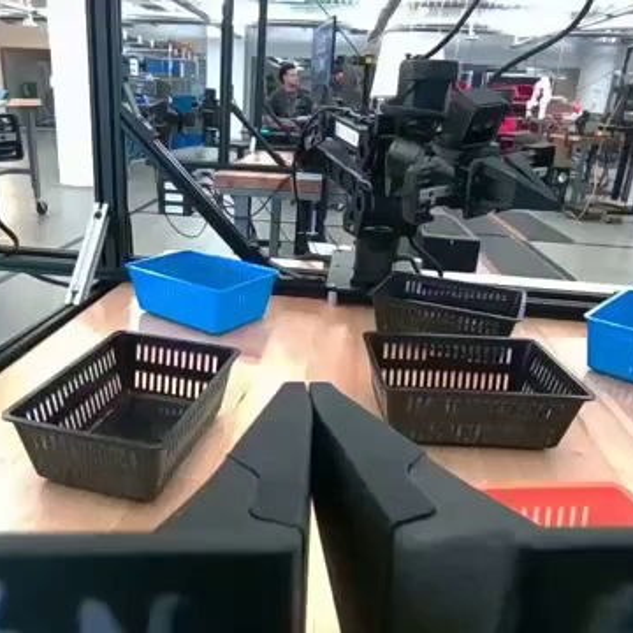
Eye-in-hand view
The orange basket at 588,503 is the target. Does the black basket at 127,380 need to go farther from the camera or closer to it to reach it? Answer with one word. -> Closer
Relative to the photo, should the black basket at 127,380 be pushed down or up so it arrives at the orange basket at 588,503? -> Down
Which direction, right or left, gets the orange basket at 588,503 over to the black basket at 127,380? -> Left
